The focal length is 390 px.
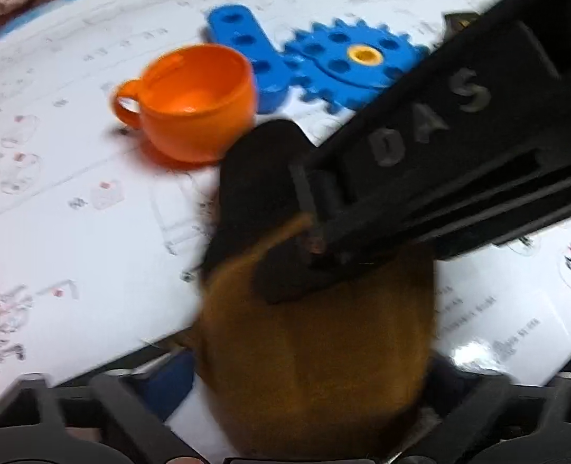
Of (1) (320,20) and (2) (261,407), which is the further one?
(1) (320,20)

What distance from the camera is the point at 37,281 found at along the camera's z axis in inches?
7.45

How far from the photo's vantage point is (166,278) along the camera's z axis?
0.194m

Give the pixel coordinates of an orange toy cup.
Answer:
[193, 102]

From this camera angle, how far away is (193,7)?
13.23 inches

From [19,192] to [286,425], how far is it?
0.222 m

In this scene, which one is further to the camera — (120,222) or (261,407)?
(120,222)

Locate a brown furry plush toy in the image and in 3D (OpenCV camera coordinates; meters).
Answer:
(316,352), at (0.010, 0.040, 0.127)

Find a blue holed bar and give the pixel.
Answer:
(247, 52)

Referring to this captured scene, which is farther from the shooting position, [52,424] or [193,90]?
[193,90]

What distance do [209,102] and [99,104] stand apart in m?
0.098

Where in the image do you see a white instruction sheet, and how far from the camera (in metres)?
[37,194], 0.219 metres

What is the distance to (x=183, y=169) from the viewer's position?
229 millimetres

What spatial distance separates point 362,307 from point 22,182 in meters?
0.235

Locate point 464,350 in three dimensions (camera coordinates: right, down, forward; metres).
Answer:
(0.090, 0.059, 0.178)

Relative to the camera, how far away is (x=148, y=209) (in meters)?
0.216

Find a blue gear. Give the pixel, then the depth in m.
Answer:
(356, 65), 0.265 m

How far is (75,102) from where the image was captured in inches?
10.36

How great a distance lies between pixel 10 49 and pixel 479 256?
0.474 metres

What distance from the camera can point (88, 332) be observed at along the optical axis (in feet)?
0.580

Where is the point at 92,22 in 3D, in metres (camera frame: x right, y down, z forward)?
(-0.199, -0.217, 0.329)

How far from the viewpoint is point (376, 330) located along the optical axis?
12.1 cm
